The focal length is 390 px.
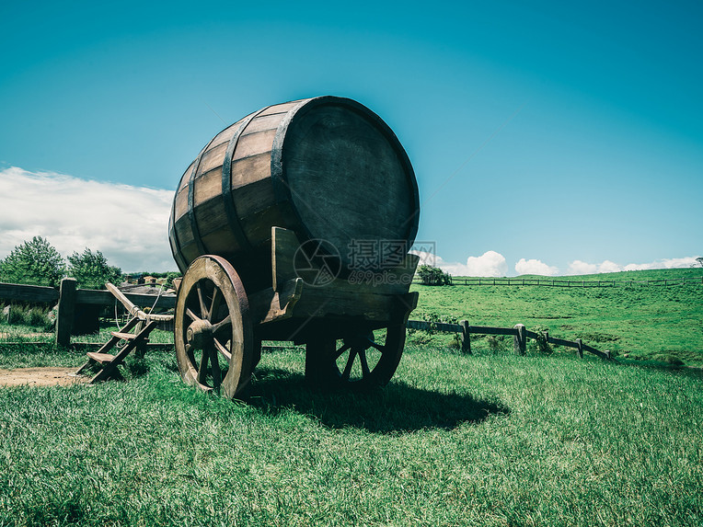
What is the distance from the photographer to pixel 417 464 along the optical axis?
2.55 meters

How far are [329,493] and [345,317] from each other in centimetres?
182

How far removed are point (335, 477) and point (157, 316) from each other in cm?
397

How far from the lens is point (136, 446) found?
104 inches

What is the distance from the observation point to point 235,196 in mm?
3496

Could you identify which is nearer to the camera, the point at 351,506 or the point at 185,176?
the point at 351,506

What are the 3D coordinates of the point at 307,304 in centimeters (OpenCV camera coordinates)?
(-37, 35, 333)

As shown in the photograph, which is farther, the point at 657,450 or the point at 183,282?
the point at 183,282

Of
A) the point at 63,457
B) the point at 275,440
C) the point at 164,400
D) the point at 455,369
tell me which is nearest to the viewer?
the point at 63,457

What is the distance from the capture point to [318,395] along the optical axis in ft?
14.0

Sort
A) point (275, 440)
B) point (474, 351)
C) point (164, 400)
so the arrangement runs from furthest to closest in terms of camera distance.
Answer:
point (474, 351)
point (164, 400)
point (275, 440)

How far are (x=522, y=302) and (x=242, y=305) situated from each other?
34624 mm

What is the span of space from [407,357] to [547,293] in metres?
36.0

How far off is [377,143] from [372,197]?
589mm

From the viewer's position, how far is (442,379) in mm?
5579

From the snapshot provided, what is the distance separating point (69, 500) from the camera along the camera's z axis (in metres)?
1.92

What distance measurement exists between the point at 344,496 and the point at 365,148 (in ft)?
9.79

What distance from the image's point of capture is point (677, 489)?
2.31m

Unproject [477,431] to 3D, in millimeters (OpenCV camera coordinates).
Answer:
(1053, 1407, 3240)

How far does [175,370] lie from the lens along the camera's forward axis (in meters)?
5.72

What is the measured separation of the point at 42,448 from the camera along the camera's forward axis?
8.42 feet

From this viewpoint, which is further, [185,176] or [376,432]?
[185,176]

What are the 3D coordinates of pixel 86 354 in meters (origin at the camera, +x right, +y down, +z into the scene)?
(-4.46, 1.53, 6.76)
